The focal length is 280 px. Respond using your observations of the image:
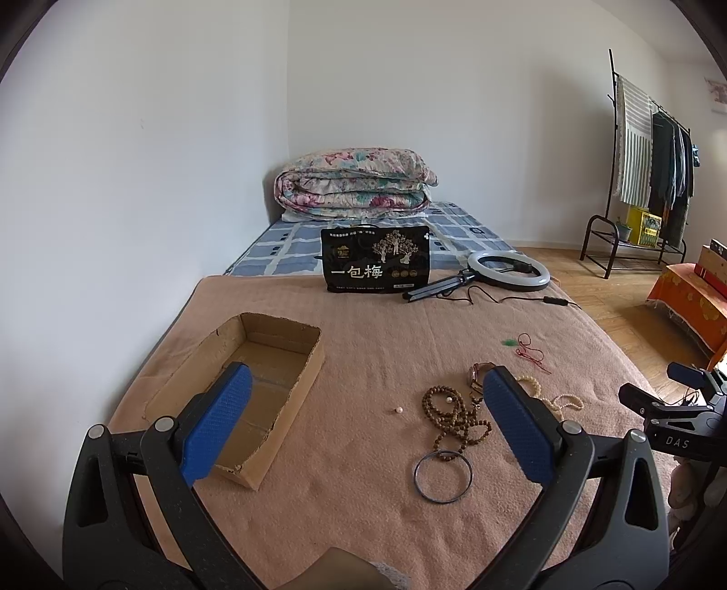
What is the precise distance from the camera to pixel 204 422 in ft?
0.23

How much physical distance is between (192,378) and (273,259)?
580mm

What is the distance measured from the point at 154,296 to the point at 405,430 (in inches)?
21.46

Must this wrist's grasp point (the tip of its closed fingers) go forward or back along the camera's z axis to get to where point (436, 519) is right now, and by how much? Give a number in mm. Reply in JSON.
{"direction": "forward", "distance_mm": 82}

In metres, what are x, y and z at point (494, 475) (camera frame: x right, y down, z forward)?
(0.155, 0.226, 0.251)

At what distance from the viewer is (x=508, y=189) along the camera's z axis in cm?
167.7

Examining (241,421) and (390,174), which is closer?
(241,421)

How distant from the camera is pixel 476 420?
0.988 ft

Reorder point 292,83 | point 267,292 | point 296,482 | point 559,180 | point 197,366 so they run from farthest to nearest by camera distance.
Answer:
point 559,180 → point 292,83 → point 267,292 → point 197,366 → point 296,482

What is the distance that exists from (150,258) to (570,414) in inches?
32.06

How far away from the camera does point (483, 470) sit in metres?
0.26

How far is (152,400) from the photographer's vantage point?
0.27 metres

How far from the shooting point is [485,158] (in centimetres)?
158.8

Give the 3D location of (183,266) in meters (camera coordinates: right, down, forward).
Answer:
(-0.446, -0.049, 0.588)

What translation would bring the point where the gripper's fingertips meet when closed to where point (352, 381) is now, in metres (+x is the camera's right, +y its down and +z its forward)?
(-0.018, 0.110, 0.278)

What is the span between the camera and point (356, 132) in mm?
1514

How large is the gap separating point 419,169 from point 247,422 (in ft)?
3.77

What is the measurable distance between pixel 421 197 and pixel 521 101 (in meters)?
1.18

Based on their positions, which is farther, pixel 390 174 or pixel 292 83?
pixel 292 83

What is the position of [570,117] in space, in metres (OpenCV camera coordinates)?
(1.553, -1.278, 1.393)

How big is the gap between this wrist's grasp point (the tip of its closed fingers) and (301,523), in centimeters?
24.3

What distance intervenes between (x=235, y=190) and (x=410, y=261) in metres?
0.68

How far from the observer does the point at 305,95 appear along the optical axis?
1.38m

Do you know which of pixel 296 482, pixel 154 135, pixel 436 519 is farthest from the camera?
pixel 154 135

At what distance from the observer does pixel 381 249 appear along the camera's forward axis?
0.61 meters

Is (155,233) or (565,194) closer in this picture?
(155,233)

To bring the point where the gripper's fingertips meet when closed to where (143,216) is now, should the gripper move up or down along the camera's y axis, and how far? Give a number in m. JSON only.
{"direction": "up", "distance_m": 0.176}
